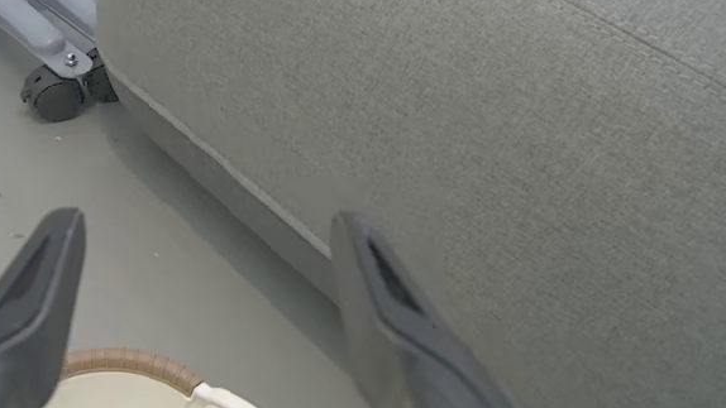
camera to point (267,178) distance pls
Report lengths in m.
around 0.450 metres
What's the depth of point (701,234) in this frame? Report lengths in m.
around 0.323 metres
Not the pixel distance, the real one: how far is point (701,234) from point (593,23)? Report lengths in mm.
around 107 millimetres
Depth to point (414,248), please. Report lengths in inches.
around 15.7 inches
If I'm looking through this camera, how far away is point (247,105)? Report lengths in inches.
around 16.9 inches
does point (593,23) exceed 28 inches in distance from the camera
nope
